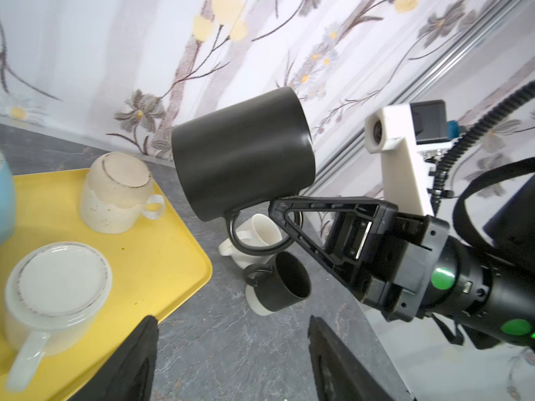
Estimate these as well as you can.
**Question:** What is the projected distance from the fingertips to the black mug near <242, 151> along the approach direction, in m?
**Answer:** 0.092 m

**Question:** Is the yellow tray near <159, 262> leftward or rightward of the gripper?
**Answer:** left

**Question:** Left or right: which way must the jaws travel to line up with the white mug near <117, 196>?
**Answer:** left

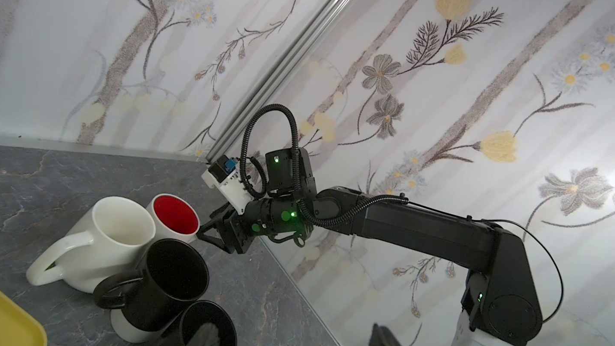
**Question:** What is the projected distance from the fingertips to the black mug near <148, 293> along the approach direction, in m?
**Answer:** 0.176 m

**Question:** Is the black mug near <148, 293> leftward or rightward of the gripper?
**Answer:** left

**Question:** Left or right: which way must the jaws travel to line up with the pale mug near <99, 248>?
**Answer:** left

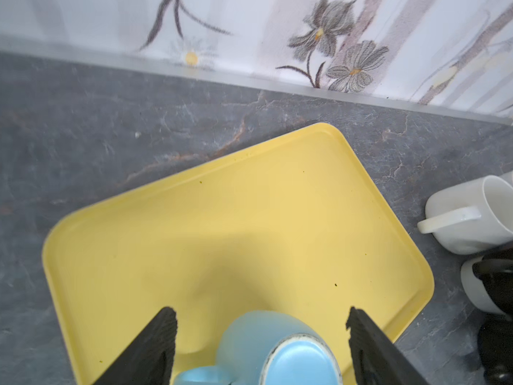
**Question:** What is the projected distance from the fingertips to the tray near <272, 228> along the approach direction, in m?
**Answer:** 0.176 m

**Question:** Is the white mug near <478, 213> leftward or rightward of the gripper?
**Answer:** right

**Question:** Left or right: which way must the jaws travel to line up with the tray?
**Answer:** right

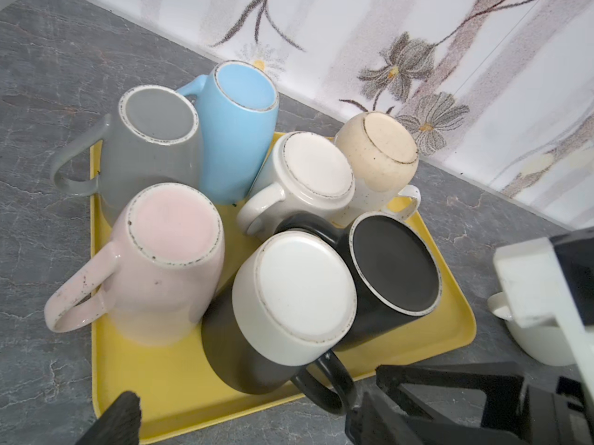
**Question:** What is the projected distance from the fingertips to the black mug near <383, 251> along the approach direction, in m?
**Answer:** 0.138 m

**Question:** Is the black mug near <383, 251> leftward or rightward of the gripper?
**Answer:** right

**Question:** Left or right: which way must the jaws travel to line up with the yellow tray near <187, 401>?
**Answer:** left

